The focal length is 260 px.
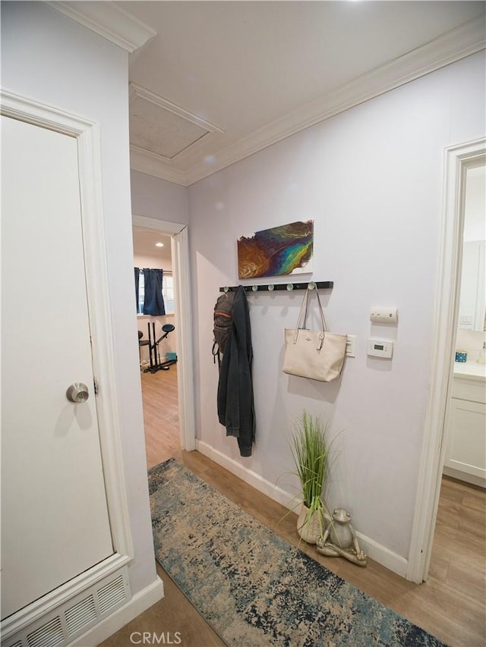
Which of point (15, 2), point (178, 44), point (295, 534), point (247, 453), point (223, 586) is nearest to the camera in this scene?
point (15, 2)

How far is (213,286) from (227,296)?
1.02 ft

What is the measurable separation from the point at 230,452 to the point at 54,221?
206cm

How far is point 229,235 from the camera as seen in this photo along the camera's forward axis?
205 cm

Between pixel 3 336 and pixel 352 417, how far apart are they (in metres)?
1.64

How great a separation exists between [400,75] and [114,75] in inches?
49.9

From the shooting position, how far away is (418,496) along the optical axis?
1.30 m

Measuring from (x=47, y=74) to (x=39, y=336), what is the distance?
35.7 inches

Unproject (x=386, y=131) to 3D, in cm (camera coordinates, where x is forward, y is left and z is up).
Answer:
(130, -71, 95)

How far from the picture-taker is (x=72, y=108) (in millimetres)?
957

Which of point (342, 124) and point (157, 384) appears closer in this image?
point (342, 124)

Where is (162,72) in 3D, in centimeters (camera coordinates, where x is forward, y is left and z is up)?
(127, 39, 121)

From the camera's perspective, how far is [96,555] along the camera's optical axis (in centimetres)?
112

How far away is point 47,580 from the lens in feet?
3.30

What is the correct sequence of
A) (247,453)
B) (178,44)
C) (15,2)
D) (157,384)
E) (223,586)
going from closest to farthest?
1. (15,2)
2. (178,44)
3. (223,586)
4. (247,453)
5. (157,384)

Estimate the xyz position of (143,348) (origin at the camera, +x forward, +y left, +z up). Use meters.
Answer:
(5.91, 2.23, -0.56)

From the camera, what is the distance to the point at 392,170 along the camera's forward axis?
1.29m

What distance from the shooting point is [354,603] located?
1266 millimetres

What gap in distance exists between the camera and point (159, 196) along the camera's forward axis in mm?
2221

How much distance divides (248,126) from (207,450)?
2.61 m

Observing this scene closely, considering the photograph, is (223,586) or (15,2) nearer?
(15,2)

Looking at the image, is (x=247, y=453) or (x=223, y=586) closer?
(x=223, y=586)

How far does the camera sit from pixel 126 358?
1.14 meters
